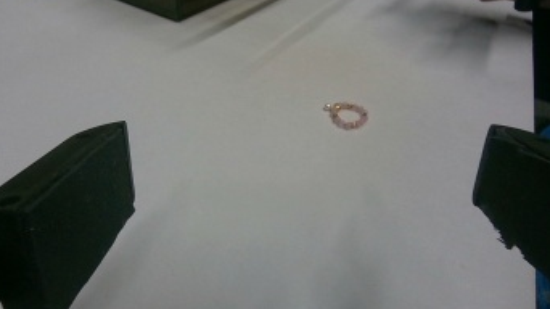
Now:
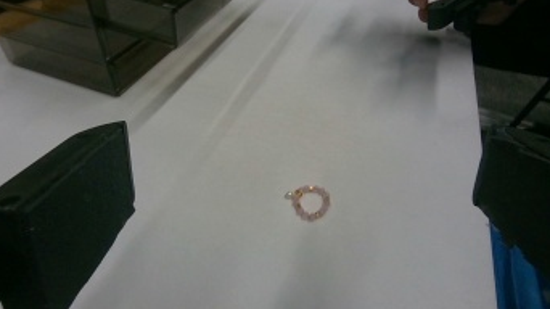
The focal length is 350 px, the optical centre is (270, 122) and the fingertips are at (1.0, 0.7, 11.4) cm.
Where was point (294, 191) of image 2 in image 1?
[333, 104]
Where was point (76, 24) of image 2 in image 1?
out of view
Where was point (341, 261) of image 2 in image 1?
[373, 162]
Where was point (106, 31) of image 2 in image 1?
out of view
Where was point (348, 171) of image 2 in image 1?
[388, 99]
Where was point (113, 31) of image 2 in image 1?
out of view
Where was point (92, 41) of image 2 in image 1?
out of view
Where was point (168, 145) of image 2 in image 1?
[217, 59]
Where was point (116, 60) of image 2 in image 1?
out of view
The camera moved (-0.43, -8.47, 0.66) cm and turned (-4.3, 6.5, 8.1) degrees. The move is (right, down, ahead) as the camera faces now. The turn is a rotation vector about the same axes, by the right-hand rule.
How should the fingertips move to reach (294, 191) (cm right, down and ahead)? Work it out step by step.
In image 1: (333, 104)
Lens distortion: small
Without the rotation = (333, 104) rotated by (4.3, -6.5, -8.1) degrees = (288, 72)
Shift in y = 72 - 191 = -119 px
Pixels from centre = 72 - 122 = -50 px
Depth = (focal length · move down - pixels from centre · move ahead) / shift = (350 · (-8.47) - (-50) · 0.66) / (-119) = (-2964.5 - (-33)) / (-119) = -2931.5 / (-119) = 24.6 cm
Right of the camera = (x - centre x) · depth / focal length = (294 - 270) · 24.6 / 350 = 1.7 cm
Down from the camera = (y - centre y) · depth / focal length = (191 - 122) · 24.6 / 350 = 4.8 cm
Offset = (right, down, depth) - fingertips = (1.7, 4.8, 24.6) - (1.0, 0.7, 11.4) = (0.7, 4.1, 13.2) cm
Would the fingertips close on that exact spot? no
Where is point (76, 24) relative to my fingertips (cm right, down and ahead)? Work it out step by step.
In image 1: out of view, so can't triangulate
Depth ≈ 27.6 cm
Right of the camera = (x - centre x) · depth / focal length = (76 - 270) · 27.6 / 350 = -15.3 cm
Down from the camera = (y - centre y) · depth / focal length = (24 - 122) · 27.6 / 350 = -7.7 cm
Offset = (right, down, depth) - fingertips = (-15.3, -7.7, 27.6) - (1.0, 0.7, 11.4) = (-16.3, -8.4, 16.2) cm
Would the fingertips close on that exact spot? no
